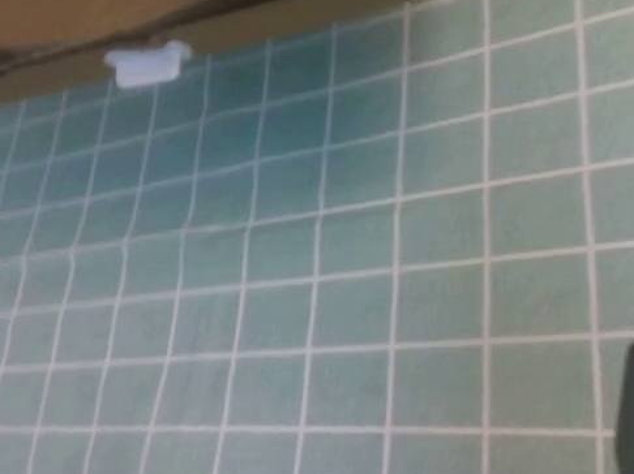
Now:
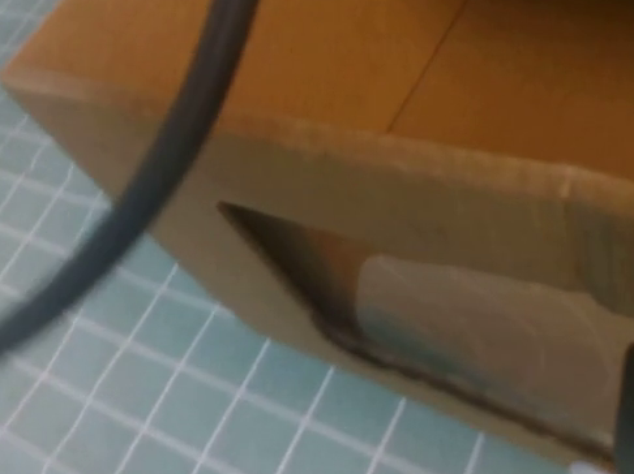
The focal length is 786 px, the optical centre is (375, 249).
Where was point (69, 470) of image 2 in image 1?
out of view
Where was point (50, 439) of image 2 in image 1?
out of view
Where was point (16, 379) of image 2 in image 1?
out of view
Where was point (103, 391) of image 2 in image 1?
out of view
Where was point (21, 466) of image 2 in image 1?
out of view
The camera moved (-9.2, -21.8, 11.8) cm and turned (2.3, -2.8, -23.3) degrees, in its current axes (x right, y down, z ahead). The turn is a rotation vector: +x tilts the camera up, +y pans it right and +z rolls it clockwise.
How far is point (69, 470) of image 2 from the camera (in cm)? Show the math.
In image 1: out of view, so can't triangulate
Estimated depth: about 47.5 cm
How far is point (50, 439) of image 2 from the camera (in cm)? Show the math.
In image 1: out of view, so can't triangulate
Estimated depth: about 49.3 cm
